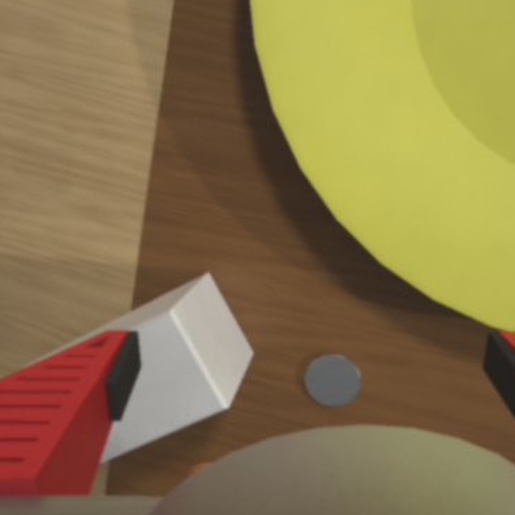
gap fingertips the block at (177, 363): 0.085 m
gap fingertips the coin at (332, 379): 0.124 m
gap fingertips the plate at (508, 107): 0.136 m
